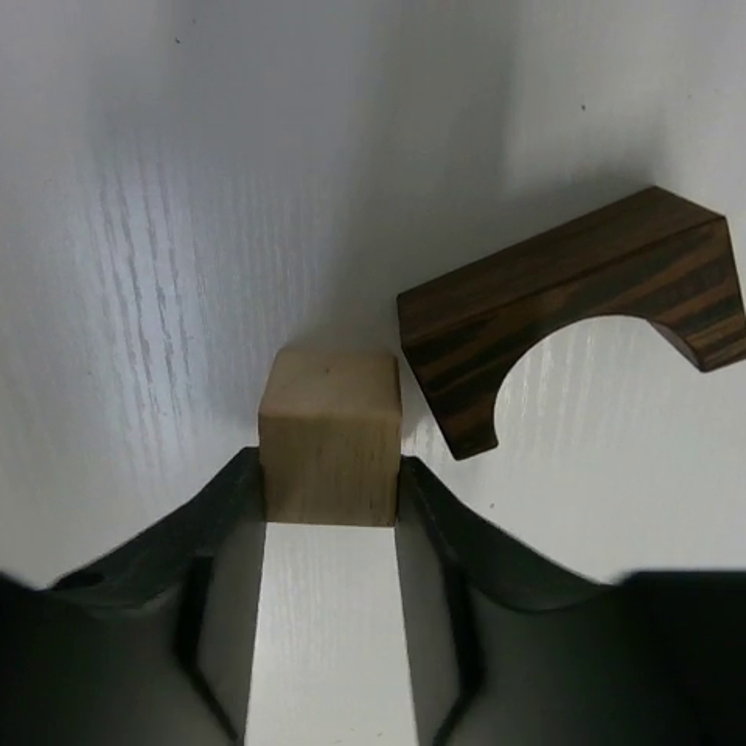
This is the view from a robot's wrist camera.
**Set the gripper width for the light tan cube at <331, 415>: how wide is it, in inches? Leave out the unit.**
1.1

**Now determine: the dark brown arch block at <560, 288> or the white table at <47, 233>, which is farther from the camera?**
white table

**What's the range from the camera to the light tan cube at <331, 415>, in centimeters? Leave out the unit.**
12.4

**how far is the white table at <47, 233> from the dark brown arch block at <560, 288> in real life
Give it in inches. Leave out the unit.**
4.4

